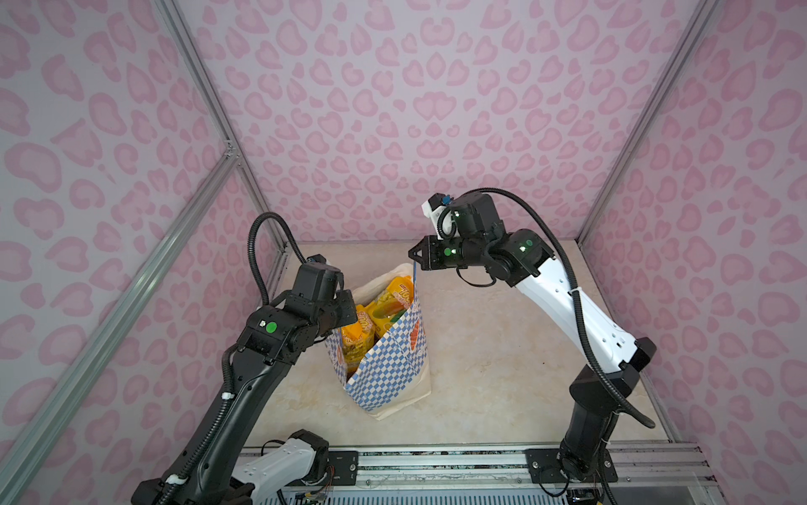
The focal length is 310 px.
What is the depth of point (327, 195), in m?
1.093
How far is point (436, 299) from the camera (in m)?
1.057
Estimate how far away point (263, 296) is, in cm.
49.1
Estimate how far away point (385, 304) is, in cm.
80.9
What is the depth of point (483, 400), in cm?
85.7
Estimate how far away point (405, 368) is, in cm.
74.3
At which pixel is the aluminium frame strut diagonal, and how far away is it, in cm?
(187, 210), 75.0 cm
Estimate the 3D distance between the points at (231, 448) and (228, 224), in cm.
73.5
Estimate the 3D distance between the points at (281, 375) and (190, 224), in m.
0.512
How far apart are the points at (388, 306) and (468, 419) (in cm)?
36.5
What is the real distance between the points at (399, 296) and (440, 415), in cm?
33.4
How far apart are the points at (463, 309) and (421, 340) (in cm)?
29.9
